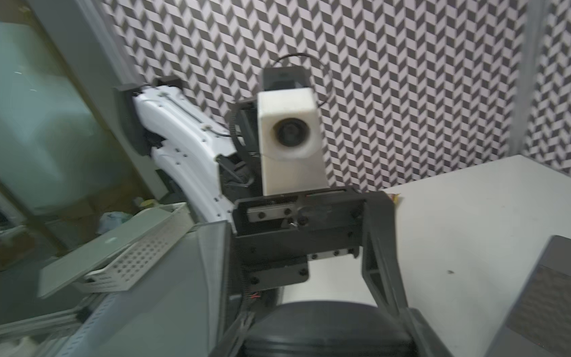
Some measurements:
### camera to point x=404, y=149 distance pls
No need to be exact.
653 millimeters

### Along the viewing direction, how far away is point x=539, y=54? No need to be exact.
510 millimeters

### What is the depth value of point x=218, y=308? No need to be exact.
110 millimeters

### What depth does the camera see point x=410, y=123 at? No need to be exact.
621 millimeters

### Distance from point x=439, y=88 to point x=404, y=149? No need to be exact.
170 millimeters

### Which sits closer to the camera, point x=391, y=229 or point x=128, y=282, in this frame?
Point x=391, y=229

